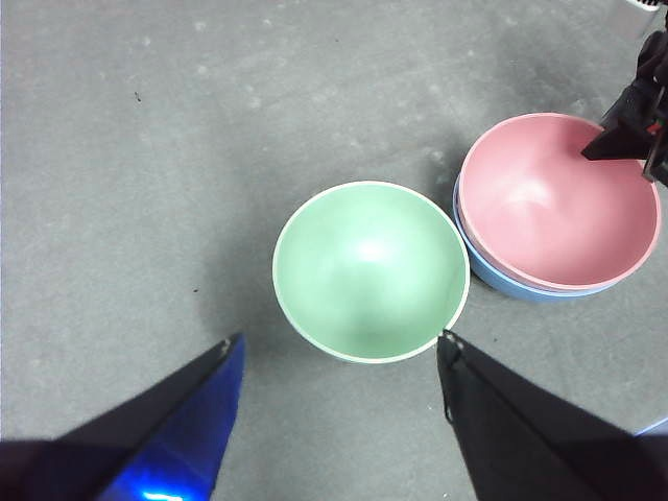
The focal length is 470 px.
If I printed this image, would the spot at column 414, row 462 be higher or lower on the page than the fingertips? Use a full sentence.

In the image, the spot at column 414, row 462 appears lower than the fingertips.

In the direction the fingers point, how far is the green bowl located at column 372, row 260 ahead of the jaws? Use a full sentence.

Depth-wise, along the approach, the green bowl located at column 372, row 260 lies in front of the fingers by 29.0 centimetres.

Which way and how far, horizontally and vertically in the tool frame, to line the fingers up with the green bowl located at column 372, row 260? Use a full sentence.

To center the green bowl located at column 372, row 260 on the tool axis, the gripper moves 2.8 centimetres right and 8.9 centimetres down.

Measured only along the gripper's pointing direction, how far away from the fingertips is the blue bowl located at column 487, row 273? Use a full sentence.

Moving straight along its axis, the tool tip reaches the level of the blue bowl located at column 487, row 273 after 23.4 centimetres.

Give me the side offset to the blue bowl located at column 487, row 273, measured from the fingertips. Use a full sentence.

For the fingers to line up with the blue bowl located at column 487, row 273, the hand should shift 11.6 centimetres right.

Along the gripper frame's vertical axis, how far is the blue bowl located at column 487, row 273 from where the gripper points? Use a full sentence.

For the arm to point straight at the blue bowl located at column 487, row 273, its up/down shift in gripper coordinates is 7.8 centimetres down.

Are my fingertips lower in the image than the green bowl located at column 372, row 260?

Yes.

